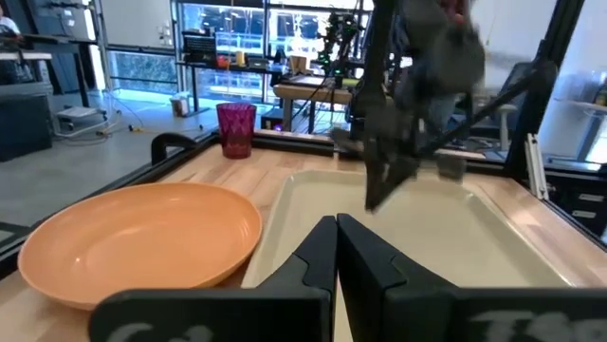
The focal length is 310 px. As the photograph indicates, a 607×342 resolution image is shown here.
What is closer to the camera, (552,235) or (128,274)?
(128,274)

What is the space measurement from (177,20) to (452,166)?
4.60 m

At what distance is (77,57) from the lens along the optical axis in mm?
3682

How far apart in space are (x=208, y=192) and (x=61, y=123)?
3841 mm

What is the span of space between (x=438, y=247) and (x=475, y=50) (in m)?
0.25

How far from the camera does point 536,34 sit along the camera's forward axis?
339.9cm

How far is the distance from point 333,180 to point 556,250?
357mm

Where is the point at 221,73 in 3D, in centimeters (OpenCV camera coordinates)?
(-118.7, -139.8, 426.8)

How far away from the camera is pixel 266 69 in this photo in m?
3.69

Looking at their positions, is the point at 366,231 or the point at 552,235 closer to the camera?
the point at 366,231

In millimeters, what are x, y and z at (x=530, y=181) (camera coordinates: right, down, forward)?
(473, 16, 642)

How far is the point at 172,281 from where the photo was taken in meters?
0.32

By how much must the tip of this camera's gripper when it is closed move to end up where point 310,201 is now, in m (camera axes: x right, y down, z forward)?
(-0.003, 0.027, 0.406)

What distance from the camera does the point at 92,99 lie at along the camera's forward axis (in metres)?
4.05

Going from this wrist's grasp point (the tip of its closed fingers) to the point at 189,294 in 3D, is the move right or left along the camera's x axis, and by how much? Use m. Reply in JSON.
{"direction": "left", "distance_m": 0.024}

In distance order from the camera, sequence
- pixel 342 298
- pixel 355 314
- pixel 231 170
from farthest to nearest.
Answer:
pixel 231 170 → pixel 342 298 → pixel 355 314

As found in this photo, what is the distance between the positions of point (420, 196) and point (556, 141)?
12.965 ft

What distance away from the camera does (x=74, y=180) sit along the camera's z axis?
232.4cm

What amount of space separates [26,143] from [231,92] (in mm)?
2349

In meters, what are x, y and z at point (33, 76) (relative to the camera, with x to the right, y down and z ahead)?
(-2.622, -0.937, 2.920)

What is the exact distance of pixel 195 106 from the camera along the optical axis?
4.29 metres

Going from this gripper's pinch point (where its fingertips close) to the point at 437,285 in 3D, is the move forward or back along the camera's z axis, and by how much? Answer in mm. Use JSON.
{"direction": "back", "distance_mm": 52}

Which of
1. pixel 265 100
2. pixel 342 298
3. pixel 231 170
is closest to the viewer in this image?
pixel 342 298

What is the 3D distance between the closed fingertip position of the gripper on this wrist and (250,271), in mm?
233

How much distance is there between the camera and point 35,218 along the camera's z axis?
181.5 cm

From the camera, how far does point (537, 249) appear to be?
1.438 feet

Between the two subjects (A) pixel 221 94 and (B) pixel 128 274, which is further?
(A) pixel 221 94
